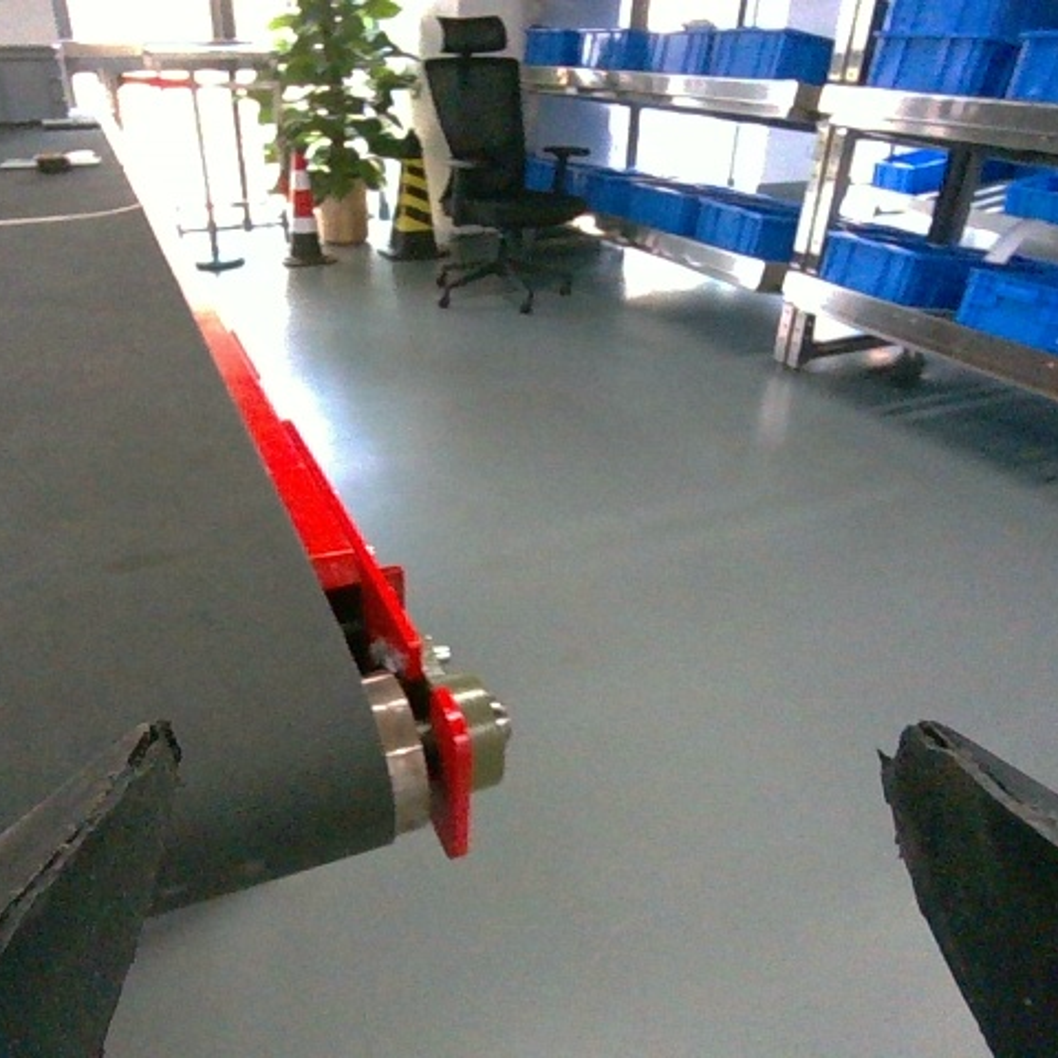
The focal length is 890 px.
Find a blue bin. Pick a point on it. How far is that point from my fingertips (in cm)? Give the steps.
Where the fingertips would meet: pixel (526, 748), depth ≈ 10.1 cm
Blue bin: pixel (913, 65), depth ≈ 242.0 cm
Ahead = object depth - fingertip depth = 242.0 - 10.1 = 231.9 cm
Right of the fingertips ≈ 126.9 cm
Down from the fingertips ≈ -134.9 cm
Straight-line distance = √(ahead² + right² + down²) = √(231.9² + 126.9² + (-134.9)²) = 296.8 cm
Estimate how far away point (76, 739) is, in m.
0.413
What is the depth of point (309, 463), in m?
0.671
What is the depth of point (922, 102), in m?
2.408
